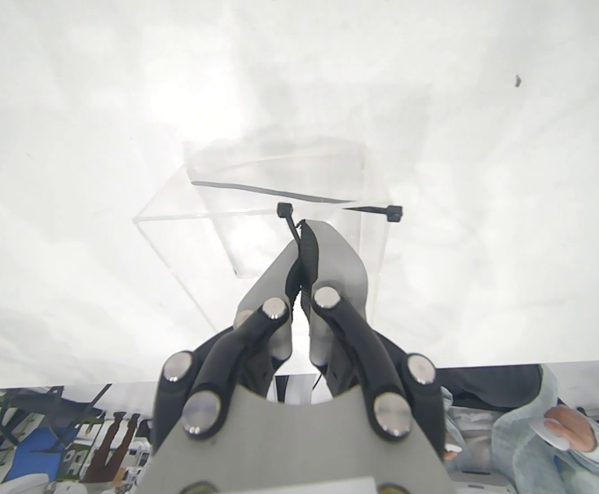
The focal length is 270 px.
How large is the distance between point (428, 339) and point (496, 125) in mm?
194

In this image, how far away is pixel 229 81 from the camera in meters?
0.09

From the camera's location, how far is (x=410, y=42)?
0.271 feet

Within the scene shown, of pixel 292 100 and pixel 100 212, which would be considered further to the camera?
pixel 100 212

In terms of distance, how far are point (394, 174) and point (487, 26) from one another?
0.06m

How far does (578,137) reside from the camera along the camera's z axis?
101 mm

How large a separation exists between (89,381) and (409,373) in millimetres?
483

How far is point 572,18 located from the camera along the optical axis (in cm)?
7.5

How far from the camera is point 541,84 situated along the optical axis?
0.09 metres

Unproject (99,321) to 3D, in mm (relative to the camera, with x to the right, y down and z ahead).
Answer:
(-188, 70, 238)

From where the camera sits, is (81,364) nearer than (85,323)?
No

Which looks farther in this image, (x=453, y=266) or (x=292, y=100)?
(x=453, y=266)

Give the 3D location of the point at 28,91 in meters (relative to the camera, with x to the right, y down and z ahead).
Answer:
(-0.108, -0.062, 0.099)

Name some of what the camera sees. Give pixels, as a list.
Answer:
- zip tie (285, 212)
- clear box (186, 252)

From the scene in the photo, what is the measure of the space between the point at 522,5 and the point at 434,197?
72 millimetres

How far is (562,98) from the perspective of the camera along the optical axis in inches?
3.60

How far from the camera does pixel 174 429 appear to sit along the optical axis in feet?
0.20

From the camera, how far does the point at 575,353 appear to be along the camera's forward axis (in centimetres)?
23.6
